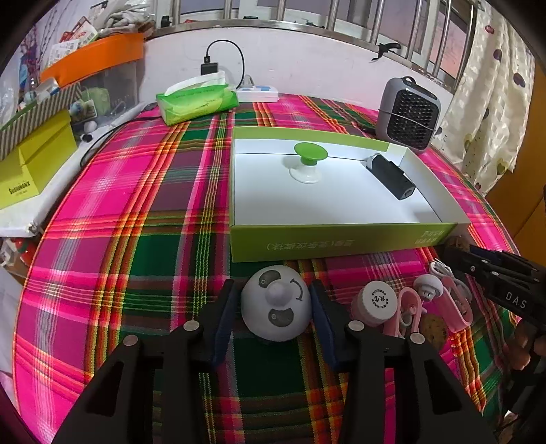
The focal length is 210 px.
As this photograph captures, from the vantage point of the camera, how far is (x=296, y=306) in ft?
0.336

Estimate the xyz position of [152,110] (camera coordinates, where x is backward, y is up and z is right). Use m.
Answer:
(-0.353, 0.270, -0.268)

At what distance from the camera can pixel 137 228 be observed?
0.150 metres

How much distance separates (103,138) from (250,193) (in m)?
0.330

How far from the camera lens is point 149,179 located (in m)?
0.191

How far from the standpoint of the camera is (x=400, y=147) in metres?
0.237

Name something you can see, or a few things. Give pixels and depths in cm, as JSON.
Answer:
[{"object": "grey fan heater", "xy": [408, 118], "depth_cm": 26.8}, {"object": "power strip", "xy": [258, 94], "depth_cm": 38.2}, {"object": "green-topped knob", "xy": [309, 161], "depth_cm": 19.0}, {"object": "white bottle cap", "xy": [375, 302], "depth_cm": 11.0}, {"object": "white panda-faced dome", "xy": [277, 304], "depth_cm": 10.1}, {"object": "green tissue pack", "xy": [196, 102], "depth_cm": 28.6}]

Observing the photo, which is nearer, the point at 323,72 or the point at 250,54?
the point at 250,54

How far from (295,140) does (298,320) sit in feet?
0.632

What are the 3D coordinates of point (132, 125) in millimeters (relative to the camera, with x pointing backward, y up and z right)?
(-291, 199, -262)

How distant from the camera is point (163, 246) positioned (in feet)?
0.466

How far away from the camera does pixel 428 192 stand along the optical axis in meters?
0.211

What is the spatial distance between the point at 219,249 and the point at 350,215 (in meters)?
0.116

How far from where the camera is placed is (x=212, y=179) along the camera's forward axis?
0.197 meters

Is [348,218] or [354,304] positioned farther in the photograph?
[348,218]

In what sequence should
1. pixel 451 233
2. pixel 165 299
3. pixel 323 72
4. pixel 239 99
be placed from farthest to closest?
pixel 323 72
pixel 239 99
pixel 451 233
pixel 165 299

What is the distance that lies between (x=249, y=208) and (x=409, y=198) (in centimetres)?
18.9

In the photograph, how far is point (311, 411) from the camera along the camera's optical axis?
0.269ft
